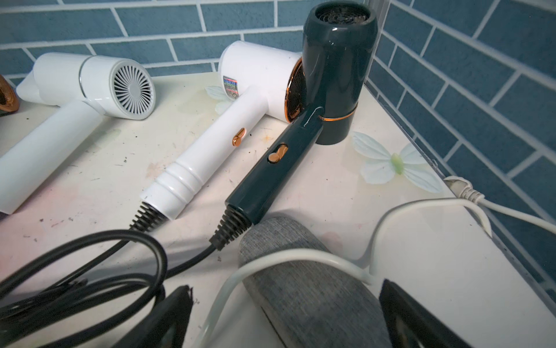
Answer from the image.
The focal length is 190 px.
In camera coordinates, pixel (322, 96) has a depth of 192 millimetres.
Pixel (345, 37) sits 155 millimetres from the camera.
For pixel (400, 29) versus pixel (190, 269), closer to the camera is pixel (190, 269).
